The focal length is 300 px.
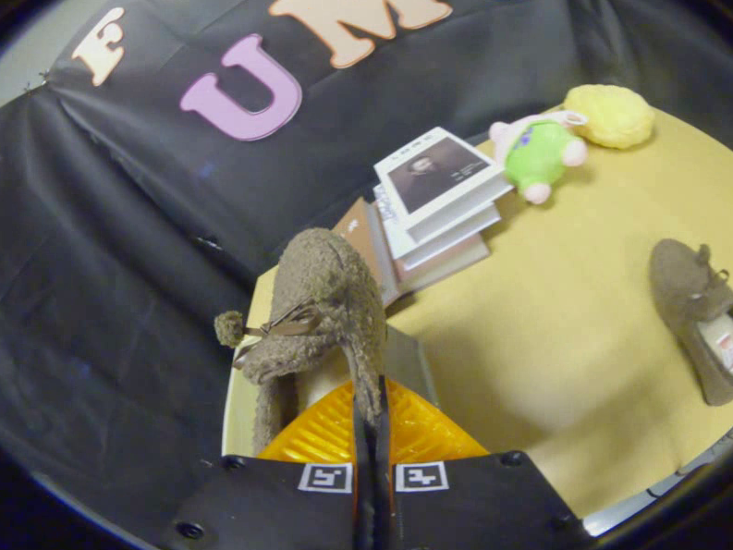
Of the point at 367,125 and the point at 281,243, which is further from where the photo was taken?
the point at 281,243

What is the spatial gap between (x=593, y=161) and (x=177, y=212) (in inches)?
41.72

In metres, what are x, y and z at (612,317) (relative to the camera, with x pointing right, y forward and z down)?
(0.290, 0.269, 0.061)

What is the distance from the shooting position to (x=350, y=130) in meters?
0.674

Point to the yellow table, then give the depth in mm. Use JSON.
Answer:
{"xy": [580, 355], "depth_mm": 273}

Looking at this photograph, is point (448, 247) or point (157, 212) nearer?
point (448, 247)

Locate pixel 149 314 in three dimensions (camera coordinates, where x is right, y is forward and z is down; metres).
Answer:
(-0.592, 0.667, 0.130)

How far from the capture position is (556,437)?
0.761 ft

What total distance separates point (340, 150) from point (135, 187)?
2.127 ft

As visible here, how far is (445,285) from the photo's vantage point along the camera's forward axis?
17.35 inches

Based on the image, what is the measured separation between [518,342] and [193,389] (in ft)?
2.612

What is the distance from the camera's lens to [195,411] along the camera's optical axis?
0.651 m

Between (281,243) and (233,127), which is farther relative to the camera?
(281,243)

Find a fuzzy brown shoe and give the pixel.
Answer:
[317, 308]

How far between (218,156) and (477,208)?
0.691m

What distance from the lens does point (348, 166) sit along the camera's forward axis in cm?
75.1

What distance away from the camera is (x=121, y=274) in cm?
63.2

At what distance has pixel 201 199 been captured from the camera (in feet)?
2.583

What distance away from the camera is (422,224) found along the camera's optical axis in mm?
393
